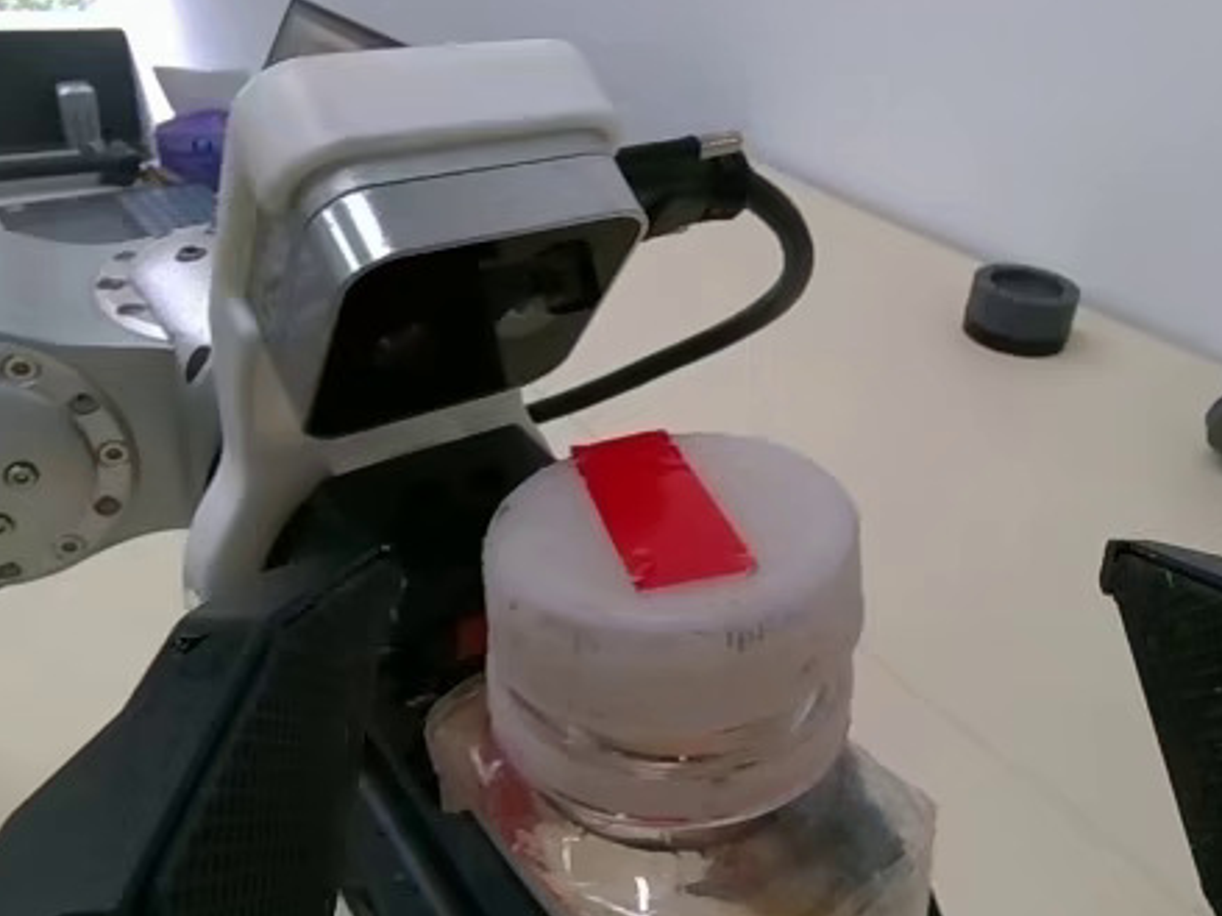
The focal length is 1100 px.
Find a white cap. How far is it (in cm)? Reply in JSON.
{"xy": [672, 705], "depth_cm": 10.0}
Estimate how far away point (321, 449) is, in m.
0.160
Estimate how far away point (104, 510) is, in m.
0.219
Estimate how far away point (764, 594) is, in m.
0.101
